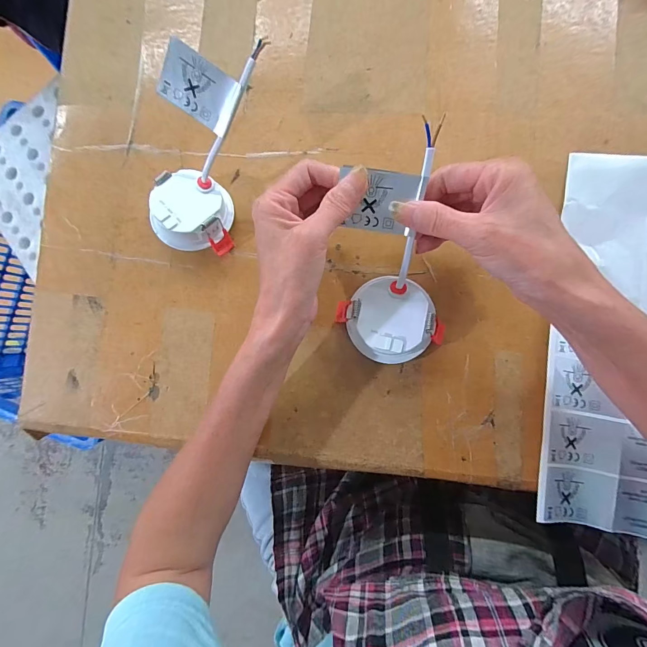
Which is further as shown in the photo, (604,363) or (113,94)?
(113,94)

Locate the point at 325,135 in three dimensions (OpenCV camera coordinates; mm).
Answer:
(2, -171, 325)

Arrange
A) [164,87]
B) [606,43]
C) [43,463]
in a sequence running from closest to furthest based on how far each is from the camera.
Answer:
[164,87] → [606,43] → [43,463]

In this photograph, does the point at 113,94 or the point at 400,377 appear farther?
the point at 113,94

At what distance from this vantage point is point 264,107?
33.1 cm

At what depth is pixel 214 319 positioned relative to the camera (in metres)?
0.33

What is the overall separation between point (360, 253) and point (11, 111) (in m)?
0.96

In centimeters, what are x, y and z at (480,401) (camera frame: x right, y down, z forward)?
(13.0, 6.4, 29.3)

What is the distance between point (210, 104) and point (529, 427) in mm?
357

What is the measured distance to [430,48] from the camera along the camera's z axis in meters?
0.32

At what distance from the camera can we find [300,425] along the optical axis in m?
0.31

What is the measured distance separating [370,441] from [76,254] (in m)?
0.33

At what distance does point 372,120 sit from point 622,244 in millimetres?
234

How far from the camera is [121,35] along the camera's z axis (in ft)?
1.14

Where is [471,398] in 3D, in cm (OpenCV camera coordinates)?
(12.2, 6.2, 29.4)

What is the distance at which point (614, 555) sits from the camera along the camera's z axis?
378mm

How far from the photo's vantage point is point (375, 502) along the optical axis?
41.8cm

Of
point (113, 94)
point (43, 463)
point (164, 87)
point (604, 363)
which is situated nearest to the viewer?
point (604, 363)

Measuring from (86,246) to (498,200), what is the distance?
35.6 centimetres

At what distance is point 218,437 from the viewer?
0.827ft

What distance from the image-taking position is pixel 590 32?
0.30 metres

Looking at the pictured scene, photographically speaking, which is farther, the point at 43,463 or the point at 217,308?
the point at 43,463

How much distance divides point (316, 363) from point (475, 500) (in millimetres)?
251
